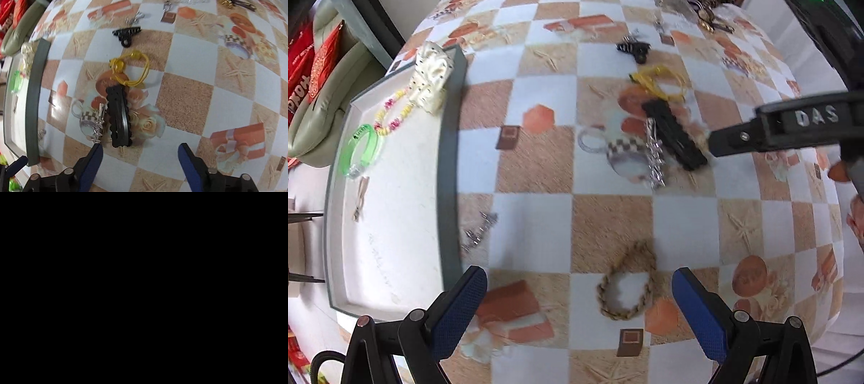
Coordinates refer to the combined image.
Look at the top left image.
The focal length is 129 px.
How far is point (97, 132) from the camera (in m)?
0.170
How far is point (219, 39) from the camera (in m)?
0.136
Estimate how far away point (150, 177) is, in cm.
15.5
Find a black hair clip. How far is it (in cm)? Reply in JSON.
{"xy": [118, 115], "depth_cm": 16.1}
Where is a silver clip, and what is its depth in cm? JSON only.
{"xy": [100, 124], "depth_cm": 16.7}
